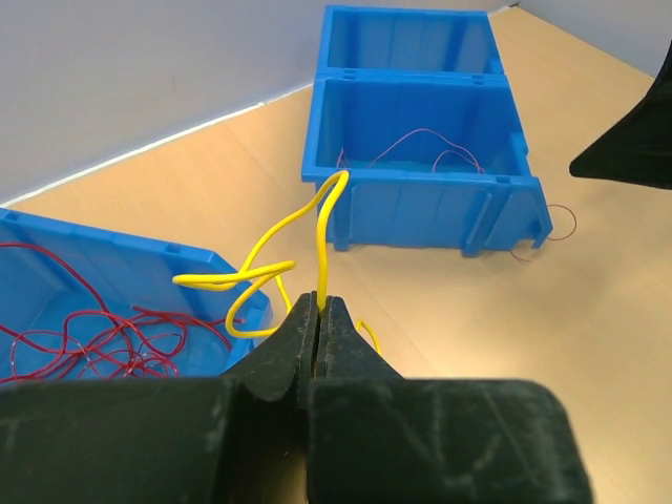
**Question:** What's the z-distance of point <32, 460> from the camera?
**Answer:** 0.030 m

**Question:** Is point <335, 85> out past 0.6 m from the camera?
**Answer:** No

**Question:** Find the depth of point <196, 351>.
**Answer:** 0.370 m

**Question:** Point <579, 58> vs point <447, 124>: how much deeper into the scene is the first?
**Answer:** 0.197 m

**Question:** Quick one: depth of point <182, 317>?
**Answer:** 0.384 m

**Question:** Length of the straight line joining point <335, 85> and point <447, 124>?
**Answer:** 0.134 m

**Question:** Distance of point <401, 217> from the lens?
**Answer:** 0.396 m

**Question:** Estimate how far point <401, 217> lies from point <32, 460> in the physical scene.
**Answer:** 0.378 m

